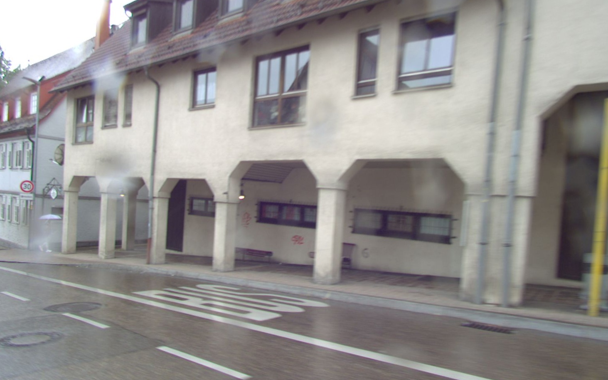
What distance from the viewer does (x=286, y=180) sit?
47.1 ft

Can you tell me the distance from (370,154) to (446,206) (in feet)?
10.6

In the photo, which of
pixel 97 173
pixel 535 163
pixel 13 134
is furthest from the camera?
pixel 13 134

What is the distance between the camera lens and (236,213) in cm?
1211

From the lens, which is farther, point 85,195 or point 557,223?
point 85,195

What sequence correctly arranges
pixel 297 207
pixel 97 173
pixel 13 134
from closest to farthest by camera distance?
1. pixel 297 207
2. pixel 97 173
3. pixel 13 134

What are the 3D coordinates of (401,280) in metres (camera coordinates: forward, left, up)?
(10.92, -2.54, -2.32)

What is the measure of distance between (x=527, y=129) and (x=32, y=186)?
68.8 ft

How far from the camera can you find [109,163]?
15790mm

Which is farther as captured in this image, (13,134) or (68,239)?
(13,134)

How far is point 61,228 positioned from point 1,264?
17.3 feet

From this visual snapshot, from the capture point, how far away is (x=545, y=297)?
824 centimetres

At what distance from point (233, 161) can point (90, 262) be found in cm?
822

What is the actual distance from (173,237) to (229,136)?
25.6 ft

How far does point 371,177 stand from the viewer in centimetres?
1247

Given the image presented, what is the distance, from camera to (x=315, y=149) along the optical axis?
33.0ft

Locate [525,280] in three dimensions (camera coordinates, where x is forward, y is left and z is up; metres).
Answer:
(7.38, -3.83, -1.52)

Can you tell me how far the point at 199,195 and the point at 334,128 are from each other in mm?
9036

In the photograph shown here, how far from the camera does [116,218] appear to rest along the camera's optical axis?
1628 centimetres

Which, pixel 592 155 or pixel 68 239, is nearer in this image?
pixel 592 155

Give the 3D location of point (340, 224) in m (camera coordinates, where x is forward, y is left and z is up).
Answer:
(9.85, -0.86, -0.80)

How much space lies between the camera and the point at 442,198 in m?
11.2

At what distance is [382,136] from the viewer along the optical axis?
29.7 ft
